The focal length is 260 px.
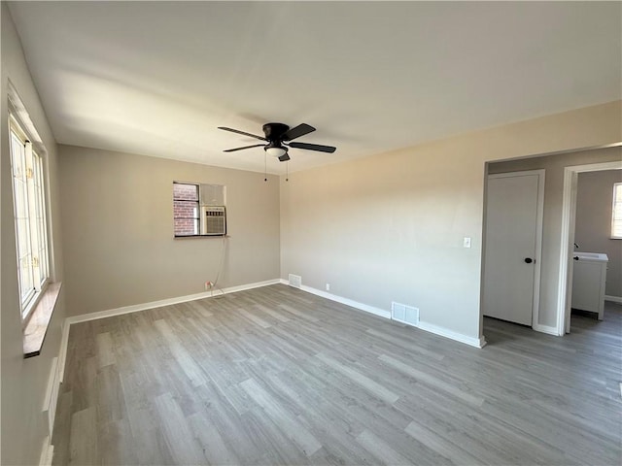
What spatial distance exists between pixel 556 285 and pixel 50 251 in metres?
5.82

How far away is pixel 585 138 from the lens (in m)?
2.41

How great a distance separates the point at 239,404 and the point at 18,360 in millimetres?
1435

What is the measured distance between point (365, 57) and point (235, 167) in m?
3.88

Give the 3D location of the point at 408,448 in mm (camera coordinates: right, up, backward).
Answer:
(641, -1413, -1735)

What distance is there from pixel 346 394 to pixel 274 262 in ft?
13.1

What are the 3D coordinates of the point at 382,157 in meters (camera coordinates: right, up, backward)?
(1.08, 1.14, -3.99)

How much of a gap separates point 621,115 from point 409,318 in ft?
9.61

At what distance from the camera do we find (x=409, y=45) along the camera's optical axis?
1557 mm

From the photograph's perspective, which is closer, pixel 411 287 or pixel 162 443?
pixel 162 443

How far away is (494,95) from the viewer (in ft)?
7.13

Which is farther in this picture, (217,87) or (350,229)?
(350,229)

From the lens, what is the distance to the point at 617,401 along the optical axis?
2.14 metres

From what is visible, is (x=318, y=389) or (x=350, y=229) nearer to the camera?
(x=318, y=389)

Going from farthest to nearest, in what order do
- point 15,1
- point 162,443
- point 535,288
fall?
point 535,288 > point 162,443 > point 15,1

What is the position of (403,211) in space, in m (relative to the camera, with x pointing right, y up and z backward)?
(1.32, 0.31, -3.75)

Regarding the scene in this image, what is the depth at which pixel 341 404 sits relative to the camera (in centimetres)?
214

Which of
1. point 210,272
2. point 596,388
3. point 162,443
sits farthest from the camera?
point 210,272

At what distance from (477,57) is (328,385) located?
2.73m

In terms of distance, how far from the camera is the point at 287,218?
231 inches

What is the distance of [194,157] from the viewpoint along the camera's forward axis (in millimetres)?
4375

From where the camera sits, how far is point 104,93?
2.16 meters

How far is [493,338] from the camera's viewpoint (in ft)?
10.8
